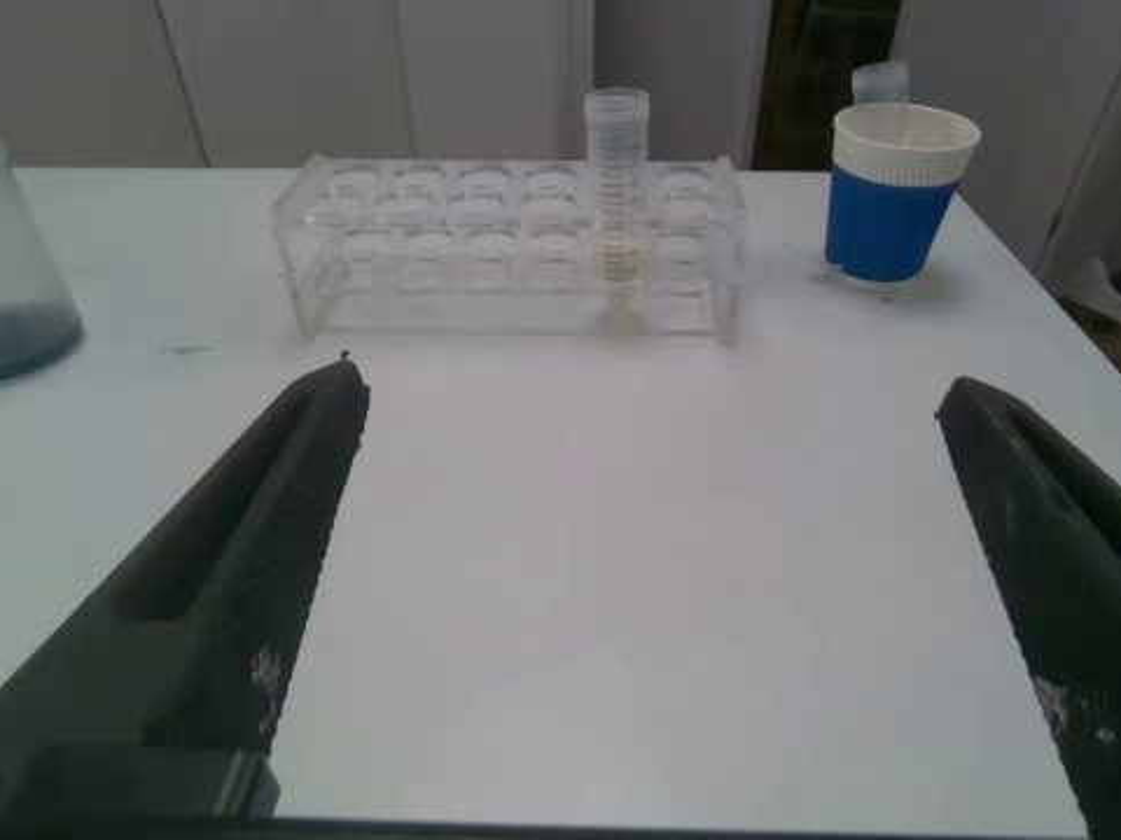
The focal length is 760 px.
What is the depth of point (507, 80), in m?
1.111
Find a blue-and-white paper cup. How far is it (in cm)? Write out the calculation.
Location: (904, 127)
Opposite edges: (896, 282), (908, 105)
Size in the image = √((908 - 896)² + (282 - 105)²) = 177 px
Actual size ≈ 10.1 cm
Depth = focal length × actual size / size in the image = 760 × 10.1 / 177 = 43.4 cm
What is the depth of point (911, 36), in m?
1.383
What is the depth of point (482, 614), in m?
0.279
